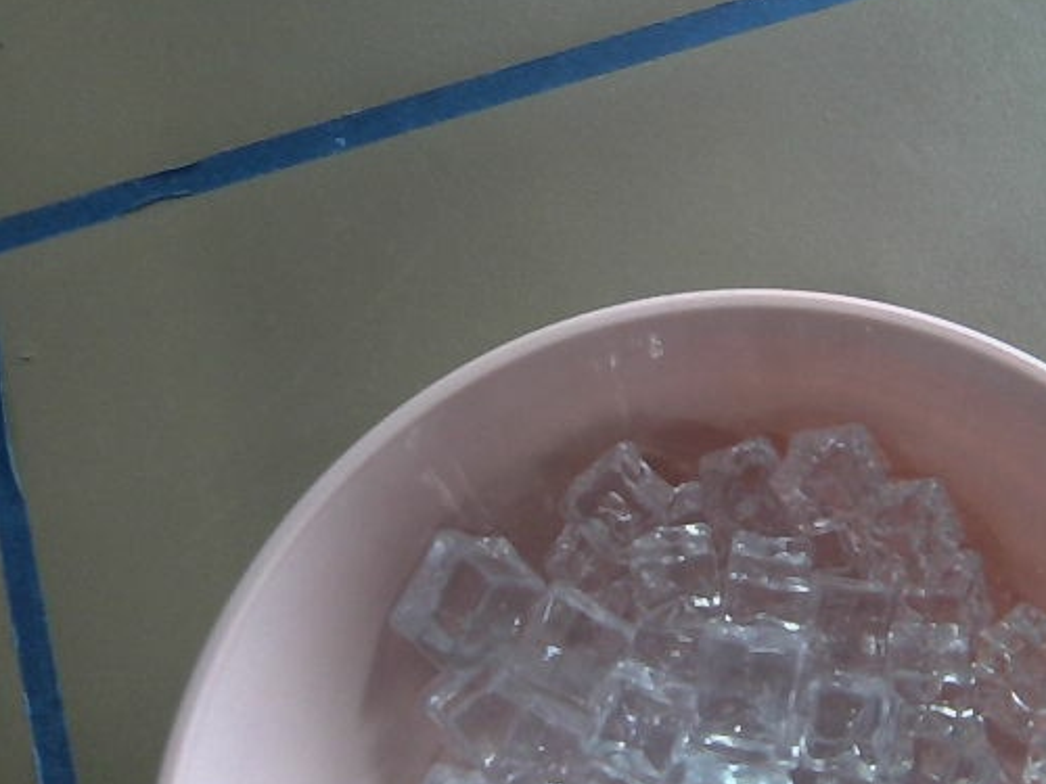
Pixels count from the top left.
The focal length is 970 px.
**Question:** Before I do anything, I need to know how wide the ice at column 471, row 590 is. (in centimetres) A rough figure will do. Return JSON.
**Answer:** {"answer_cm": 3}

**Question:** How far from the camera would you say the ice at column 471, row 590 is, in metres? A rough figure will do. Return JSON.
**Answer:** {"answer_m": 0.22}

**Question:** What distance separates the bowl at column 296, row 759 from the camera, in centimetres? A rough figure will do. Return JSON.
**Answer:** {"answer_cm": 19}

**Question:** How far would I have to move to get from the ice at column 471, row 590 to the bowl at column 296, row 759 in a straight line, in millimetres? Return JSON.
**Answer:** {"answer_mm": 48}

